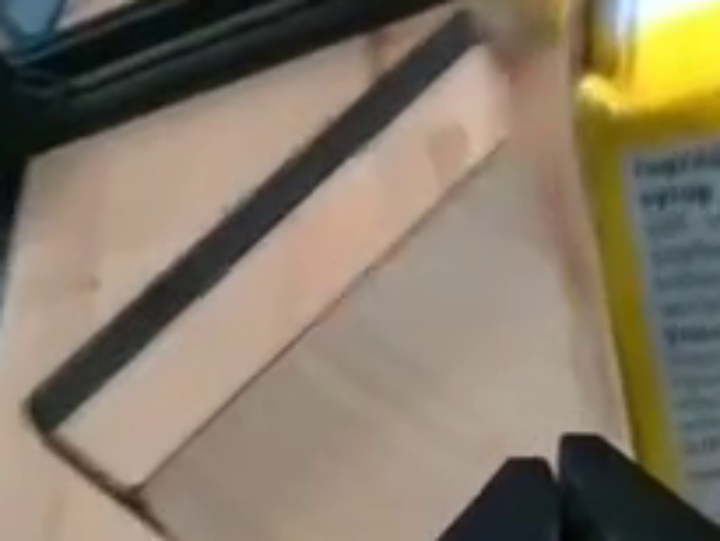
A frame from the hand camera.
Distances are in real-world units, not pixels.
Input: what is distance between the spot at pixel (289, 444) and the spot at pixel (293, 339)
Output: 2.5 centimeters
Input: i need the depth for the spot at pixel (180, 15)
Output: 60.5 centimeters
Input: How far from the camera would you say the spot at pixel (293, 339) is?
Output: 23.9 centimeters
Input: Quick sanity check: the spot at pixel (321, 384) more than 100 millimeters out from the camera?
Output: yes
